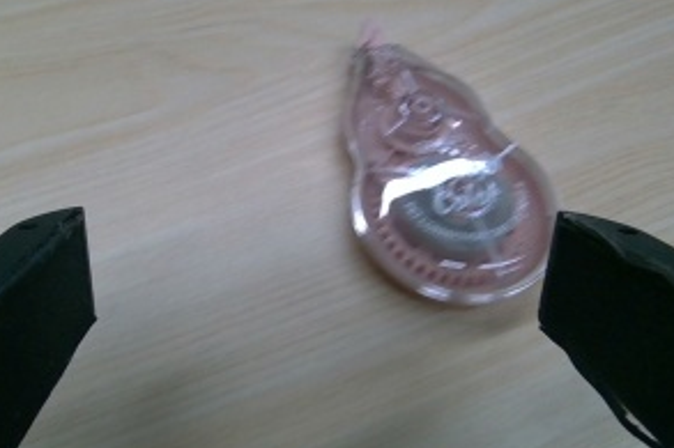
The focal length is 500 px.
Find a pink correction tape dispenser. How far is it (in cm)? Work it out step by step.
Location: (452, 203)
Endpoints: (352, 96), (524, 287)
Size in pixels = √((524 - 352)² + (287 - 96)²) = 257 px
Actual size ≈ 7.0 cm
Depth = focal length · actual size / size in pixels = 500 · 7.0 / 257 = 13.6 cm
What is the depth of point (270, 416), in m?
0.116
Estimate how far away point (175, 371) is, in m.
0.120
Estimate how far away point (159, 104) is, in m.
0.159
